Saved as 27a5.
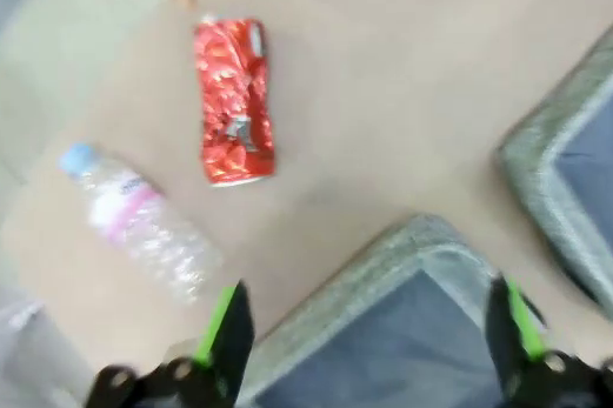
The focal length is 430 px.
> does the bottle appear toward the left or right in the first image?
left
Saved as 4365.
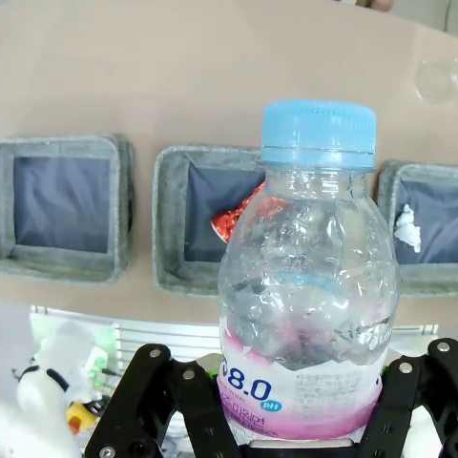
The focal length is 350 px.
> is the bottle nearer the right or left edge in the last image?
right
